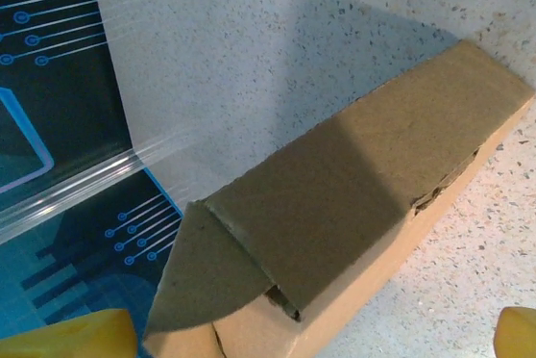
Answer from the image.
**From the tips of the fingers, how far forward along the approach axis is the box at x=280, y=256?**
Estimated 0.012 meters.

